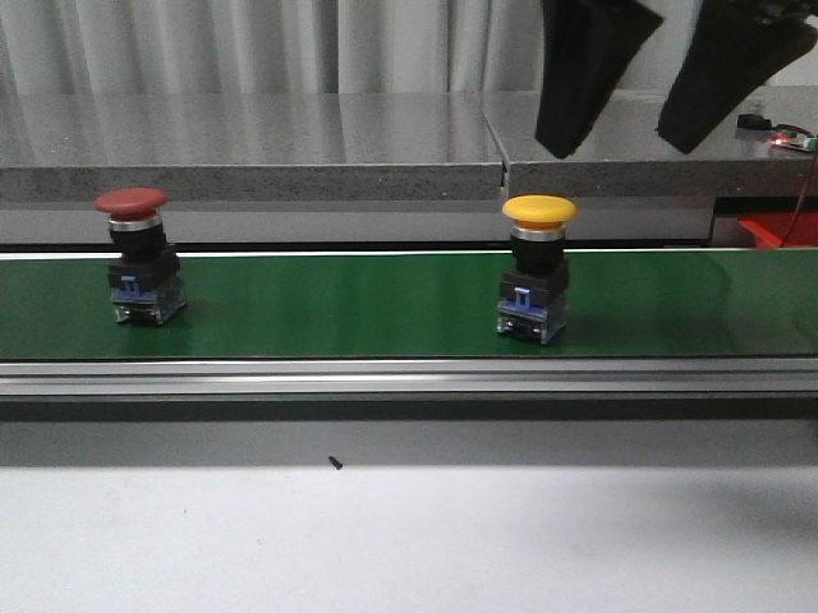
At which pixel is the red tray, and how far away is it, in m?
(764, 225), 0.662 m
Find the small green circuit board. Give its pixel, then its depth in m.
(784, 133), 0.661 m
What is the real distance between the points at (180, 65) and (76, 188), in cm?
68.5
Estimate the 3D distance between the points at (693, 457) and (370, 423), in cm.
19.2
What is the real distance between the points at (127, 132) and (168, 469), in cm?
115.4
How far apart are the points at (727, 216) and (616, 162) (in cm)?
14.4
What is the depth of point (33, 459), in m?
0.370
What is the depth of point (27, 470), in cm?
36.3
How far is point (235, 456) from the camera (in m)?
0.370
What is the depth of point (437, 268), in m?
0.449
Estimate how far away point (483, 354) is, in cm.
33.9
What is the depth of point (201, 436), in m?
0.389
